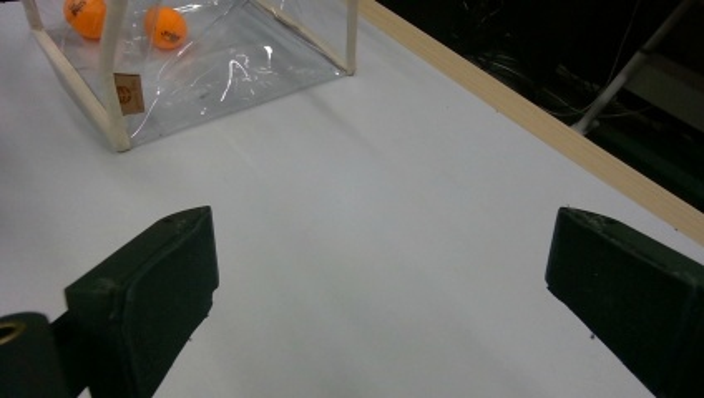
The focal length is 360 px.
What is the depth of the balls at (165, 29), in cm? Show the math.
Physical size ~ 4.0 cm
Opposite edges: (145, 29), (186, 29)
Size in pixels = 186 - 145 = 41 px
Distance from the camera = focal length * physical size / size in pixels = 360 * 4.0 / 41 = 35.1 cm
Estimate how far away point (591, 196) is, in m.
0.339
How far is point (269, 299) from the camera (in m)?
0.229
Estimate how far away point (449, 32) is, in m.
1.579
